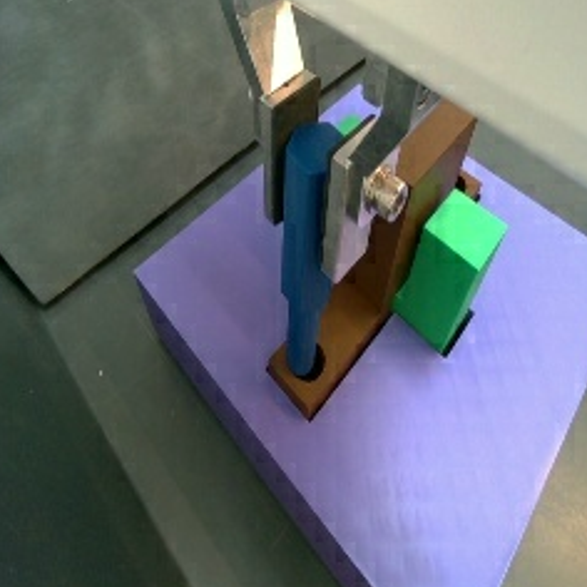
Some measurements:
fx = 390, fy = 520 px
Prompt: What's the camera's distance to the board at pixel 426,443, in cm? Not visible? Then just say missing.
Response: 19.6cm

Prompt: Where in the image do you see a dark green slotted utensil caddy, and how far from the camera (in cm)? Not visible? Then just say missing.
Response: missing

